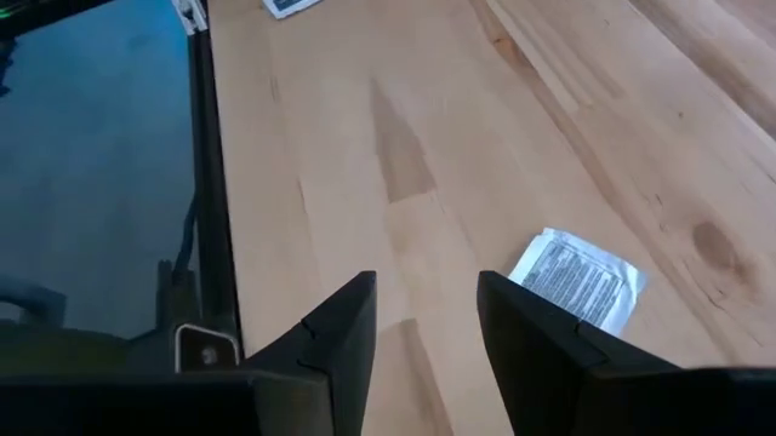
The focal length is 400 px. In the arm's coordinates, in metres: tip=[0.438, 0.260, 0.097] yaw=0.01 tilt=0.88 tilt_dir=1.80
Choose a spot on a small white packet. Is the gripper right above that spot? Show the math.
Small white packet: pixel (575, 274)
Going straight down, the gripper lands at: (466, 349)
Error right in the picture ~ 0.057 m
Error up in the picture ~ 0.035 m
Picture right, in the arm's axes = (cos(yaw), sin(yaw)) = (cos(0.01), sin(0.01)) = (1.000, 0.010)
Picture up, in the arm's axes = (-sin(yaw), cos(yaw)) = (-0.010, 1.000)
Move = error right * picture right + error up * picture up = 0.057 * (1.000, 0.010) + 0.035 * (-0.010, 1.000) = (0.057, 0.036) m
New position = tip + move = (0.438, 0.260) + (0.057, 0.036) = (0.495, 0.296) m
Length of the move = sqrt(0.057**2 + 0.036**2) = 0.067 m
Lined up (within 0.02 m)? 0.067 >= 0.02, so no
